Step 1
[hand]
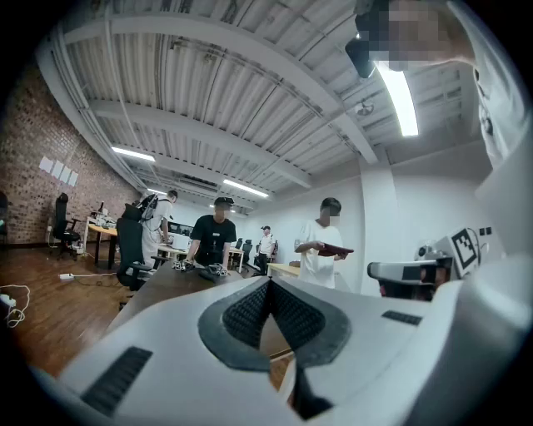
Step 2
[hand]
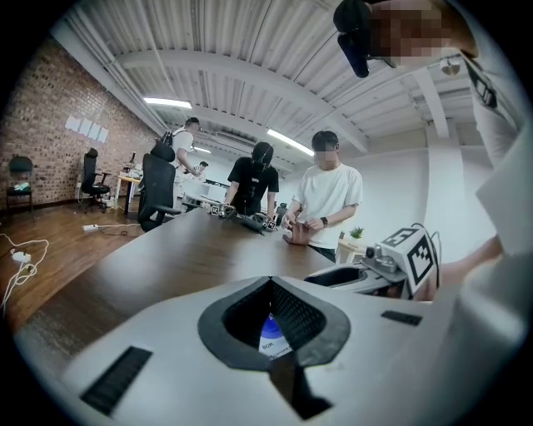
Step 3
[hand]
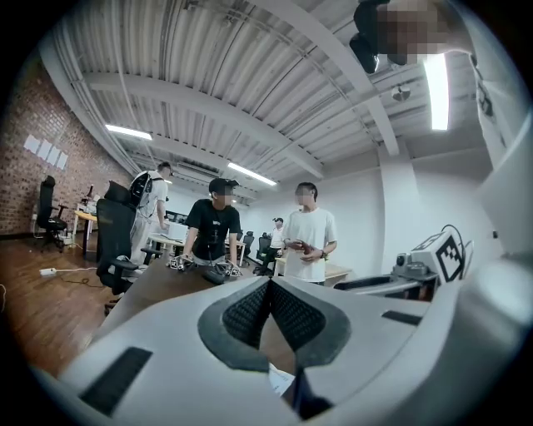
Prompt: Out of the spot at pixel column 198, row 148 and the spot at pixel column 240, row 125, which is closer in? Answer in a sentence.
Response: The nearer to the camera, of the spot at pixel column 198, row 148 and the spot at pixel column 240, row 125, is the spot at pixel column 240, row 125.

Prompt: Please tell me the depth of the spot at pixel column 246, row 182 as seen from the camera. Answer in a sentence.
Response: The picture puts the spot at pixel column 246, row 182 at a depth of 4.60 m.

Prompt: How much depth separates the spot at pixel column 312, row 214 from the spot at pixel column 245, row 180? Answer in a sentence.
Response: The spot at pixel column 245, row 180 is farther from the camera than the spot at pixel column 312, row 214 by 3.33 m.

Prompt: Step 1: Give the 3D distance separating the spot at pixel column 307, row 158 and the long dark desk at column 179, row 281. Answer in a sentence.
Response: As the crow flies, the spot at pixel column 307, row 158 to the long dark desk at column 179, row 281 is 2.89 m.

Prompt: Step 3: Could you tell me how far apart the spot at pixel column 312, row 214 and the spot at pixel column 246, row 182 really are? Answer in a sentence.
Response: The segment joining the spot at pixel column 312, row 214 and the spot at pixel column 246, row 182 has a length of 3.87 m.

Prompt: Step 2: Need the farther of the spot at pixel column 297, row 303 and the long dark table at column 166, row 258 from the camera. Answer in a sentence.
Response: Looking at the spot at pixel column 297, row 303 and the long dark table at column 166, row 258, the one further back is the long dark table at column 166, row 258.

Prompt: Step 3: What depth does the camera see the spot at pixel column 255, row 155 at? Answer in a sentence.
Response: The distance between the lens and the spot at pixel column 255, row 155 is 2.99 m.

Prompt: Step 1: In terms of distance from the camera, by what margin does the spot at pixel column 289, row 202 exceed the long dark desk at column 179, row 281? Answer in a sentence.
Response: Measured from the camera, the spot at pixel column 289, row 202 sits behind the long dark desk at column 179, row 281 by 3.00 m.

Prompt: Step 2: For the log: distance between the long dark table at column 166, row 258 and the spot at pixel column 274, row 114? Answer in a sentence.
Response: The distance of the long dark table at column 166, row 258 from the spot at pixel column 274, row 114 is about 3.26 m.

